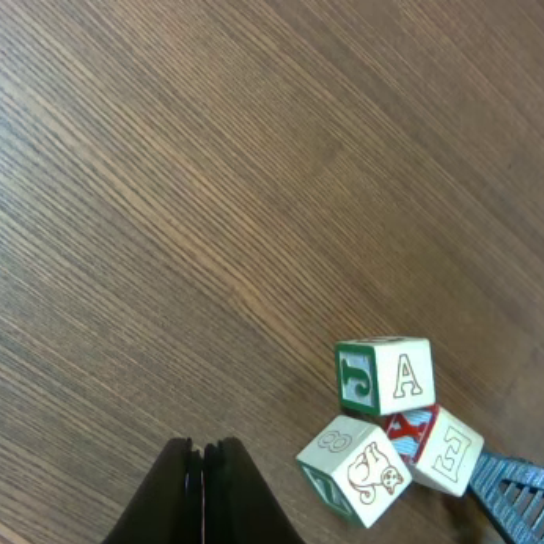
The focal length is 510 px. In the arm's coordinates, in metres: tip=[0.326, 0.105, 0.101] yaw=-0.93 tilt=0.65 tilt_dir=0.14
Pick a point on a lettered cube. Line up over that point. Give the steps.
Lettered cube: at (385, 363)
Spot straight below the gripper: (108, 396)
Gap right in the picture ≈ 0.111 m
Gap up in the picture ≈ 0.013 m
Picture right, in the arm's axes = (cos(yaw), sin(yaw)) = (cos(-0.93), sin(-0.93)) = (0.598, -0.802)
Picture up, in the arm's axes = (-sin(yaw), cos(yaw)) = (0.802, 0.598)
Move = gap right · picture right + gap up · picture up = 0.111 · (0.598, -0.802) + 0.013 · (0.802, 0.598) = (0.077, -0.081) m
New position = tip + move = (0.326, 0.105) + (0.077, -0.081) = (0.403, 0.024) m
Distance to move = √(0.077² + (-0.081)²) = 0.112 m
Already lined up (within 0.02 m)? 0.112 ≥ 0.02, so no
